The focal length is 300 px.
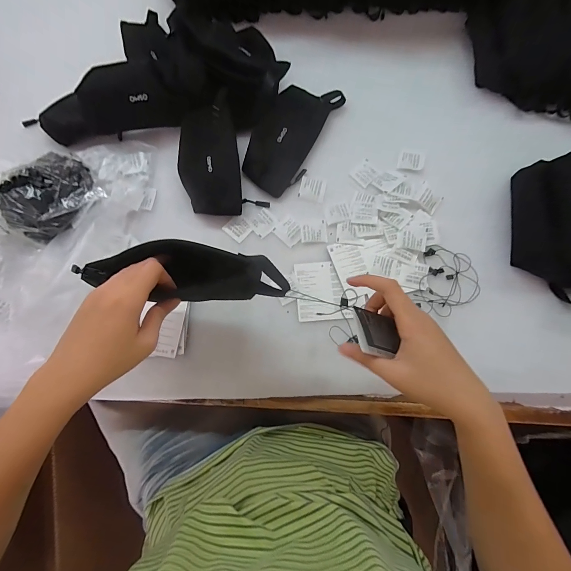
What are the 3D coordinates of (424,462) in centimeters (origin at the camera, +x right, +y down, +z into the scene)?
(25.3, 32.3, 55.0)

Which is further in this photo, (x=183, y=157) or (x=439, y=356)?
(x=183, y=157)

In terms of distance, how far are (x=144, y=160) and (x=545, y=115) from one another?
67.6cm

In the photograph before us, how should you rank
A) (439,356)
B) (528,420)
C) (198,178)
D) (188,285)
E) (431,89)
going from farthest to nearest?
1. (431,89)
2. (198,178)
3. (528,420)
4. (188,285)
5. (439,356)

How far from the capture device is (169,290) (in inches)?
12.12

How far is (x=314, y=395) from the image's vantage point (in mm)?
429

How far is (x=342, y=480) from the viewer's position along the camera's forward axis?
1.165 feet

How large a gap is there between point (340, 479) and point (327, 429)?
0.104 m

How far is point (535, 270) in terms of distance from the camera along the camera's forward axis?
43.6 cm

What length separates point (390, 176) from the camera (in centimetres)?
48.9

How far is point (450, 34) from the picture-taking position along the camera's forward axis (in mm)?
561

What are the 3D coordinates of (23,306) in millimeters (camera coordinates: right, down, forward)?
(-321, 26, 369)

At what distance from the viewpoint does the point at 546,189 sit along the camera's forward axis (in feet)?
1.447

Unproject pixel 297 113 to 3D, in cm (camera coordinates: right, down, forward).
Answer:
(2.0, -28.2, 50.7)

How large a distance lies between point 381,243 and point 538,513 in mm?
341

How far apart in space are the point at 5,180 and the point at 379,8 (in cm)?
71.1

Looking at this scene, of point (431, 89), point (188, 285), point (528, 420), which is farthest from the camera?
point (431, 89)

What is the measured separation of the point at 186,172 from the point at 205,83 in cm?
14.2

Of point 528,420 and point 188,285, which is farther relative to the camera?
point 528,420

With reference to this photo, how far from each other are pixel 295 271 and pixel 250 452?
0.830ft

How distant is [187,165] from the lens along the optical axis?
19.70 inches

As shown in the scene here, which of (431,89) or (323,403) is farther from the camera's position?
(431,89)

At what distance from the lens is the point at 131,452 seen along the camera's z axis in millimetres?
458
